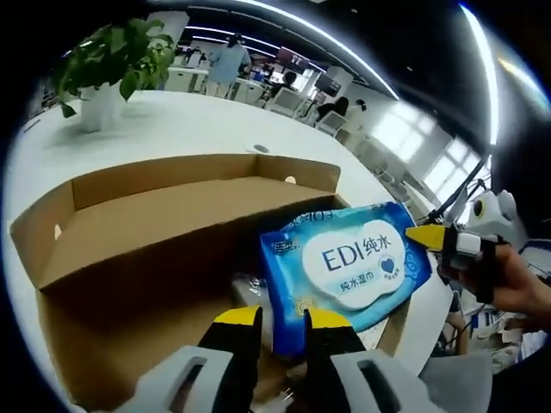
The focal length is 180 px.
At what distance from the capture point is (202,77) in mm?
1967

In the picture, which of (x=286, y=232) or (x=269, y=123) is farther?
(x=269, y=123)

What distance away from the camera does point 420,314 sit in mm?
274

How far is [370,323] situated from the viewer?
119 millimetres

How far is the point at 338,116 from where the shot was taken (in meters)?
2.400

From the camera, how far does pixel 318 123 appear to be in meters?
2.458

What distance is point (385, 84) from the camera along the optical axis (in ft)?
9.996

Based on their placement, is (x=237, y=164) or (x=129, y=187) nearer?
(x=129, y=187)

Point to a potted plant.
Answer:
[112,61]

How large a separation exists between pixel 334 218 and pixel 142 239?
0.488 ft

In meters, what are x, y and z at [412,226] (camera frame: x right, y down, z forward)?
(0.146, 0.004, 0.166)

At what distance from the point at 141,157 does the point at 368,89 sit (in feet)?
19.432

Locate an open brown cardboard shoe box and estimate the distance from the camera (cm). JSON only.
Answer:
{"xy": [129, 232], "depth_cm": 8.4}

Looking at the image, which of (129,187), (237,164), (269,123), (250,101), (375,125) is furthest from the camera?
(375,125)

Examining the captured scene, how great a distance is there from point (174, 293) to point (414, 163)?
470.9cm

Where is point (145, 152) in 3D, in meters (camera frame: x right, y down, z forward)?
(-0.254, -0.130, 0.245)

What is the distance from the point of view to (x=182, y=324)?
0.407ft

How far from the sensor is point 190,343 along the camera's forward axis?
0.381 feet

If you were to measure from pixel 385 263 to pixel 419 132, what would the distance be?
484.8 cm
